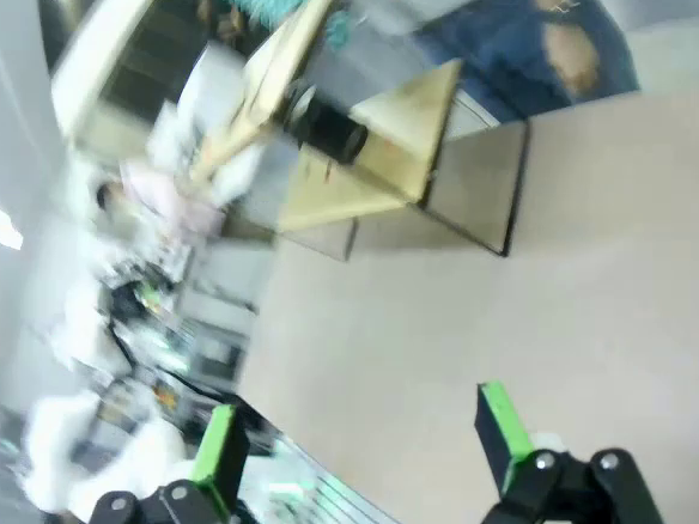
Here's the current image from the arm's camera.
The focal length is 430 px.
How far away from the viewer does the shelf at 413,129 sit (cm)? It's about 50.8 cm away.
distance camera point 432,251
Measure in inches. Roughly 25.8 in from the viewpoint.
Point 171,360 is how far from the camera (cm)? It's roughly 236.3 cm from the lens.
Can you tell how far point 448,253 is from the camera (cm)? Maybe 62.5 cm.
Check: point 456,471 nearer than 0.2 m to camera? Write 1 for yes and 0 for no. 0
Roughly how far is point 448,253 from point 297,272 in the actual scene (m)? About 0.499 m.
